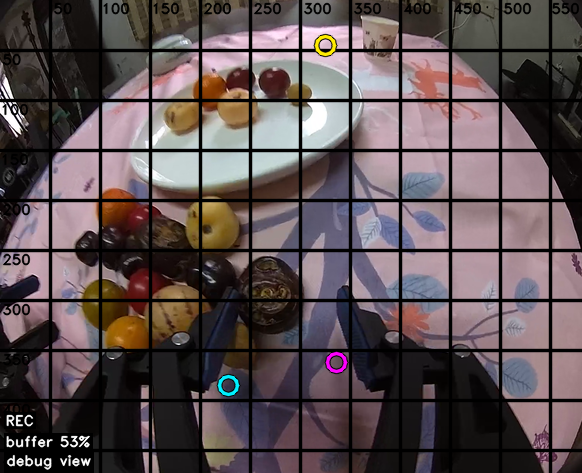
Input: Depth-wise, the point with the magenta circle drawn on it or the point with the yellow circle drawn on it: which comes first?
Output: point with the magenta circle drawn on it
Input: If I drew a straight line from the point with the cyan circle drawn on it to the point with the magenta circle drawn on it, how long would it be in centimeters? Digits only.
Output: 6.6
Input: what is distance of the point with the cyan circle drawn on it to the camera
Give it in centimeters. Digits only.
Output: 12.0
